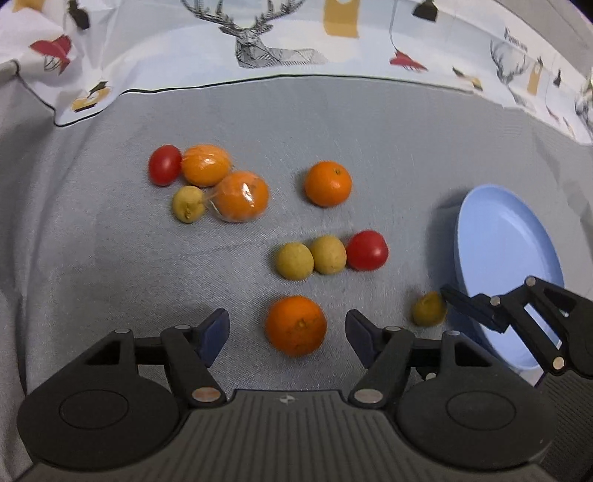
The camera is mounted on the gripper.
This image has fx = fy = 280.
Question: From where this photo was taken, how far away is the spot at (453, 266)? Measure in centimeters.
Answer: Looks like 22.6 cm.

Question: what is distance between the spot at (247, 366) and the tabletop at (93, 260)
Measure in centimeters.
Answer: It's about 14.7 cm.

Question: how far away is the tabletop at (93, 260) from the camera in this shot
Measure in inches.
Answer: Looks like 7.1 in.

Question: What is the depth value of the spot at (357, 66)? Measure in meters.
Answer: The camera is 0.325 m from the spot at (357, 66).

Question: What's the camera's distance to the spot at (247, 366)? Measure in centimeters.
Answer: The depth is 17.2 cm.

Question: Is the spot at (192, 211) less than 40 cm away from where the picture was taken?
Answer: Yep.

